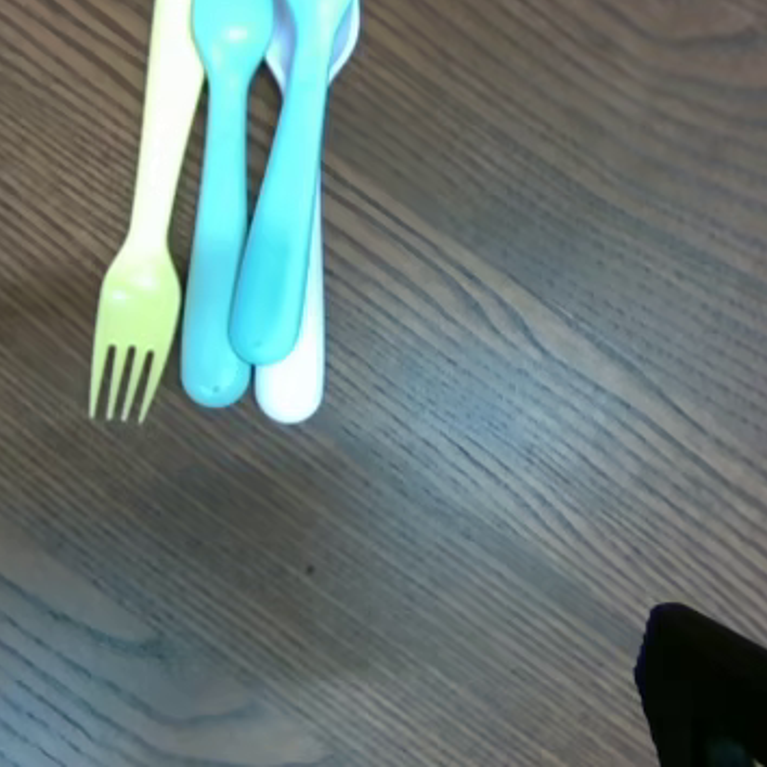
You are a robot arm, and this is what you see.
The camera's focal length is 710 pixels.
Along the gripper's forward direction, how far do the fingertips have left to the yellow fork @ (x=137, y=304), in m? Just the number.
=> 0.140
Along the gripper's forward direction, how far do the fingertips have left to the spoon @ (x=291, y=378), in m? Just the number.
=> 0.130
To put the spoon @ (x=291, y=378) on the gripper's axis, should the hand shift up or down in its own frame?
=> down
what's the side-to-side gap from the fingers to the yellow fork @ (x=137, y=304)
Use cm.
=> 5.1 left
